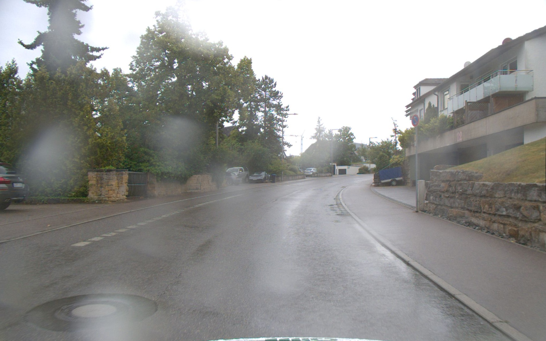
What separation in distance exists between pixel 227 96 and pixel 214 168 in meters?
8.12

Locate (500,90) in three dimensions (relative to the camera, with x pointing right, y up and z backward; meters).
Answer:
(13.01, 4.30, -26.74)

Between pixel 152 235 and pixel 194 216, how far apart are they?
4052mm

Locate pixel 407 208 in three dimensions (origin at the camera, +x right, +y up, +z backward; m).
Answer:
(4.80, -1.44, -16.91)

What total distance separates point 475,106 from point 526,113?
31.6 feet

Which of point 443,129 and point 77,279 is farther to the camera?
point 443,129

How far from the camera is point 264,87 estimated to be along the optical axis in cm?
6313

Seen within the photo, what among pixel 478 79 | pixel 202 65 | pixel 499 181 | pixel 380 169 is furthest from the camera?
pixel 380 169

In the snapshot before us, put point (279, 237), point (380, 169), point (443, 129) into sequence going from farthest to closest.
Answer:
point (380, 169) → point (443, 129) → point (279, 237)

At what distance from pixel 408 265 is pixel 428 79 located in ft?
166

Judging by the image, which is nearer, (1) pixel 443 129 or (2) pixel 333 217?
(2) pixel 333 217

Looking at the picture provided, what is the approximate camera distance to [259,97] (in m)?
63.5

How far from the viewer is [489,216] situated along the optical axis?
36.1 feet

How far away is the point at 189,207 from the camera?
18254mm

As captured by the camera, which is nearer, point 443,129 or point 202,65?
point 202,65

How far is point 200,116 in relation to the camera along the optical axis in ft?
103

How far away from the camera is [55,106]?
1935 cm

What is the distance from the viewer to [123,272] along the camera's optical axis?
6772 millimetres

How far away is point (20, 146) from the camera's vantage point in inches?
754

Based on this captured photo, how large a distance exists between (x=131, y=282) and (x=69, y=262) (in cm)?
179

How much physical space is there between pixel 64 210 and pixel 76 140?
450 centimetres

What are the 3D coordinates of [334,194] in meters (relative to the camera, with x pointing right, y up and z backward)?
(3.76, -1.69, -30.26)

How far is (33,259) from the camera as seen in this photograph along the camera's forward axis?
24.7 ft
